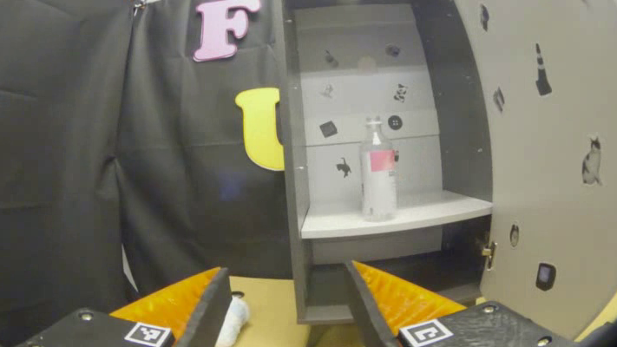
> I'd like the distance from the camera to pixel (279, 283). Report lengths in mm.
about 930 millimetres
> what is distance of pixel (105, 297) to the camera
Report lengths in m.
about 0.763 metres
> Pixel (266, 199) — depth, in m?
about 0.952 metres
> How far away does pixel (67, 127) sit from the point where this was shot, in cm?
about 70.4 centimetres
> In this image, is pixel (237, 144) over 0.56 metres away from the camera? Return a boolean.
true
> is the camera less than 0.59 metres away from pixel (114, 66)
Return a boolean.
false
